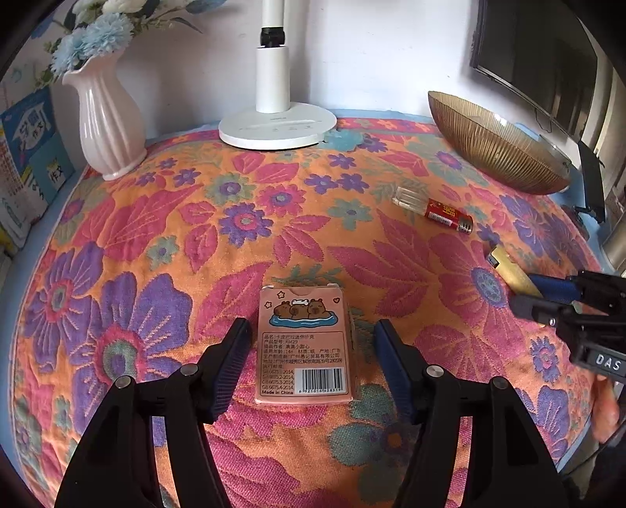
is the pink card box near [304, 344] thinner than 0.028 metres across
nope
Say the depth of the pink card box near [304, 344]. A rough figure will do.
4 inches or so.
